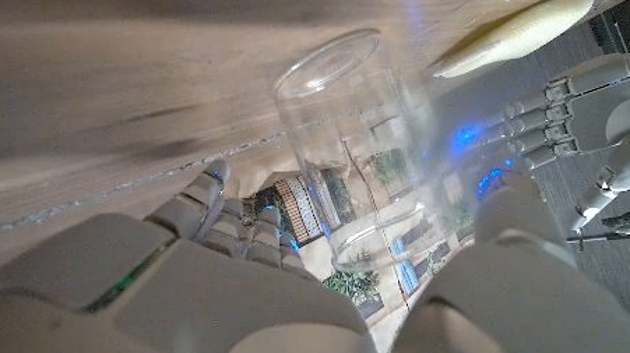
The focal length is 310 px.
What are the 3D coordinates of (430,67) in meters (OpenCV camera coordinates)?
(0.118, -0.104, 0.335)

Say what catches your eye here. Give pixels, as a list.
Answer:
- beaker (354, 147)

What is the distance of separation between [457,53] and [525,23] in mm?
53

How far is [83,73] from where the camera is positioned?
0.252 ft

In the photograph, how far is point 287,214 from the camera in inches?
23.24

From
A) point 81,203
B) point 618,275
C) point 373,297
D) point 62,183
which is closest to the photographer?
point 62,183

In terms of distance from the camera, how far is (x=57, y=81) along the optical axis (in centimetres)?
7.5

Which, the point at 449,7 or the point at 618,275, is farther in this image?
the point at 618,275

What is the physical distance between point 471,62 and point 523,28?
0.040m

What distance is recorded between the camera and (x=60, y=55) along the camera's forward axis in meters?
0.067

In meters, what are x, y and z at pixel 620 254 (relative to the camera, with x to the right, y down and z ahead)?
(1.580, 0.380, 1.736)

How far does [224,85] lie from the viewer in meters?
0.128

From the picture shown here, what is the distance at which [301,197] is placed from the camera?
615mm

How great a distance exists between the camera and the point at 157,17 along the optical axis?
2.82 inches

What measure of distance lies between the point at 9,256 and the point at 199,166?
182 millimetres

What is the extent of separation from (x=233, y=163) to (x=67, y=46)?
0.285 metres

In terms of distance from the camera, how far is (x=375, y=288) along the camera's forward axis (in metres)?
0.682

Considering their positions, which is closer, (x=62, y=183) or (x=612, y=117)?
(x=62, y=183)
